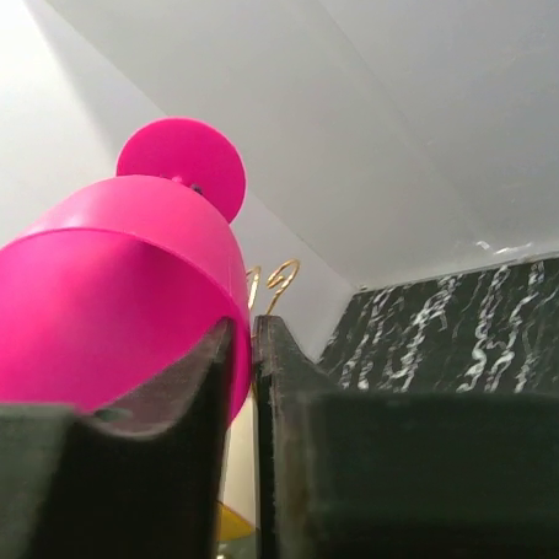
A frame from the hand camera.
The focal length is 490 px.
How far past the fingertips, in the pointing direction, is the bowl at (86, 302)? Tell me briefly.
The bowl at (86, 302): 0.019 m.
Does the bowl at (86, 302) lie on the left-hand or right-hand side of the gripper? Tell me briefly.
left
